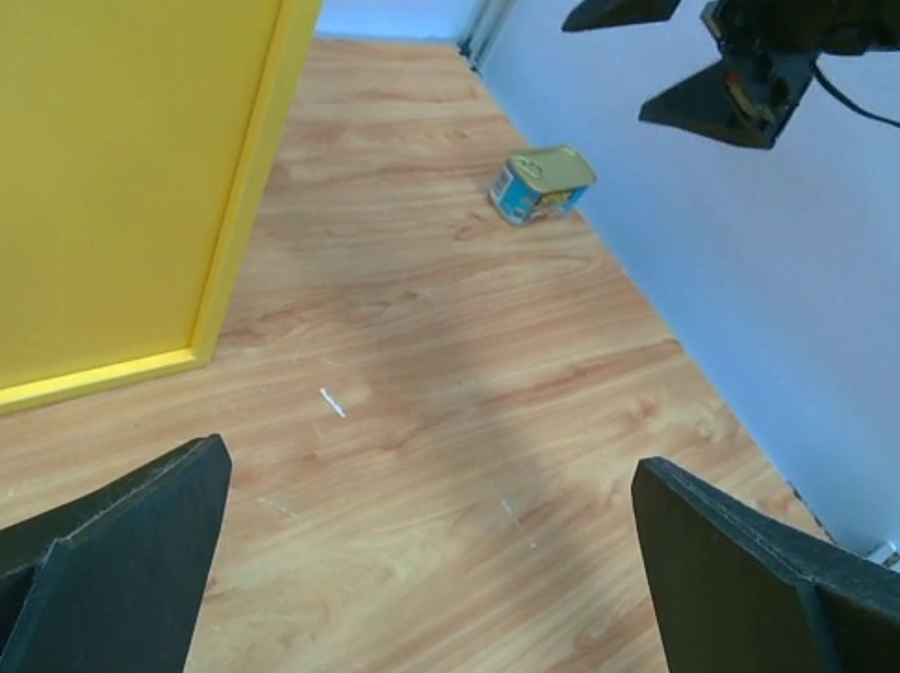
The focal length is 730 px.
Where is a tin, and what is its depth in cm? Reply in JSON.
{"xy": [542, 184], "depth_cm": 68.5}
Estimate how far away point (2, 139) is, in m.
0.275
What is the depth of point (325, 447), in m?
0.483
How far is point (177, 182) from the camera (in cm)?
34.2
